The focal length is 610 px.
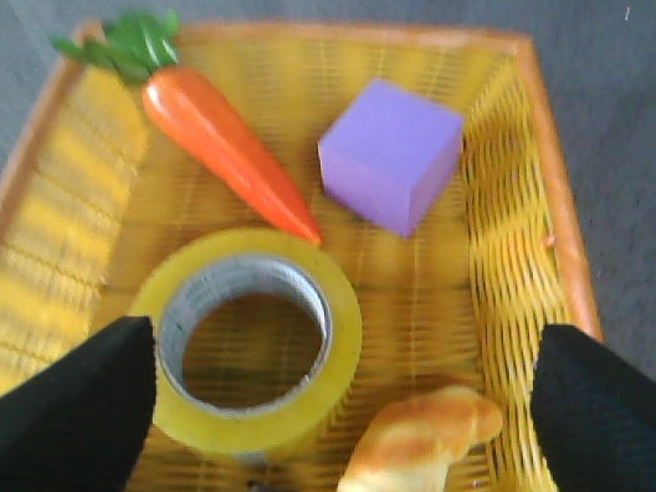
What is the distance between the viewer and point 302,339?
1.124 ft

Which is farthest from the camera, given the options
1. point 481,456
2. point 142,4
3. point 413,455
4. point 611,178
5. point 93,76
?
point 142,4

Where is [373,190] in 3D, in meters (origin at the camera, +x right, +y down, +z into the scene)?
(0.025, -0.031, 0.338)

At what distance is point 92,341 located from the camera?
106 millimetres

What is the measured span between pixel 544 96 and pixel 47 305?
11.70 inches

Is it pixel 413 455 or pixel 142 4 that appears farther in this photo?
pixel 142 4

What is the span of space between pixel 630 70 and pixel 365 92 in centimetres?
22.9

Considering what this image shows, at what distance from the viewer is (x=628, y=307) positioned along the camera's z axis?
356 mm

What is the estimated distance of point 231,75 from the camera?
391mm

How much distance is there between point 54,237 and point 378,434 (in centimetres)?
19.6

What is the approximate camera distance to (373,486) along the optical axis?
10.62 inches

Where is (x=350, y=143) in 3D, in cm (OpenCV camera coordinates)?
(1.3, -5.6, 33.3)

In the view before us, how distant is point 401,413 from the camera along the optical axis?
0.965ft

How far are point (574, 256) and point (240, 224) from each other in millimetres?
194

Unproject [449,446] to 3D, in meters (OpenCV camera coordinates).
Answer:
(0.056, 0.092, 0.285)

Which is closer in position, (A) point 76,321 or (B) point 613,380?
(B) point 613,380

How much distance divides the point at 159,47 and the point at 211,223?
109mm

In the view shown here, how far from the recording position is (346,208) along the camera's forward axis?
0.380m

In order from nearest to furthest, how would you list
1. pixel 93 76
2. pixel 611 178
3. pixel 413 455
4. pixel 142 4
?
1. pixel 413 455
2. pixel 93 76
3. pixel 611 178
4. pixel 142 4

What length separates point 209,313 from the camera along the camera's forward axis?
35.2 cm

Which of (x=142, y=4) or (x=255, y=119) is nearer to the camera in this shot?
(x=255, y=119)

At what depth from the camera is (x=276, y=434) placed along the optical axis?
0.269 m

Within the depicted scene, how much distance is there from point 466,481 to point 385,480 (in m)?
0.058
